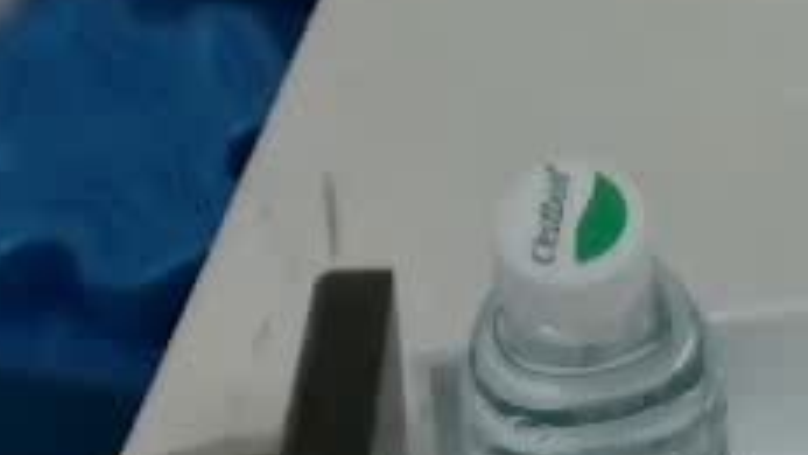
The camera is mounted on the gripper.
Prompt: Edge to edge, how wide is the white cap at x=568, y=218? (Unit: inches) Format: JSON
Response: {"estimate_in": 1.2}

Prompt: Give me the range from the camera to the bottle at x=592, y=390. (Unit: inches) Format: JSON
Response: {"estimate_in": 16.9}

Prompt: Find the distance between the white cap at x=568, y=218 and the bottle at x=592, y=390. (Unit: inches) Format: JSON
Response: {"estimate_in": 1.5}

